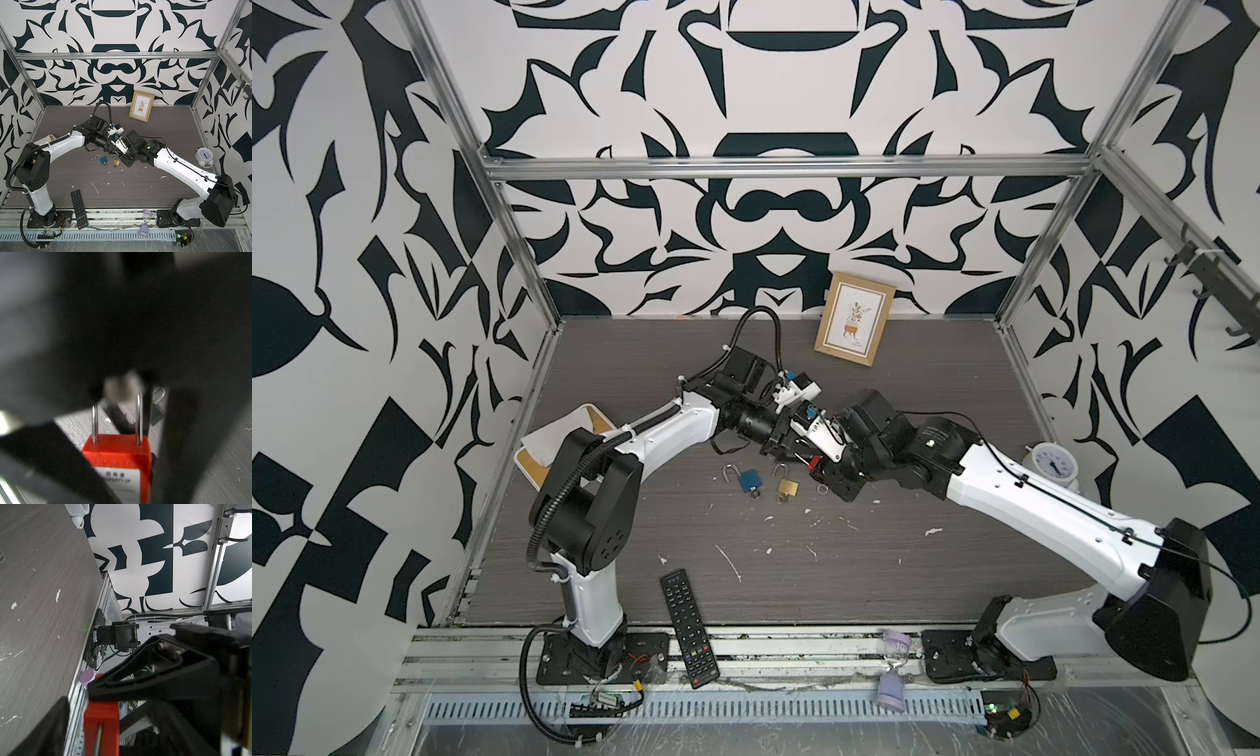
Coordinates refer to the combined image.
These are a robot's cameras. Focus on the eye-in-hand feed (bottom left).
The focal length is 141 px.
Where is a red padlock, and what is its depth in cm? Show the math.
Position in the image: (100, 720)
Opposite edges: (83, 729), (119, 729)
Size in pixels = 119 - 83 = 36 px
Actual size: about 2.0 cm
Depth = focal length * actual size / size in pixels = 141 * 2.0 / 36 = 7.8 cm
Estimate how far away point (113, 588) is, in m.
0.726
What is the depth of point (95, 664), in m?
0.459
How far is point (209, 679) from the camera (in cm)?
8.0
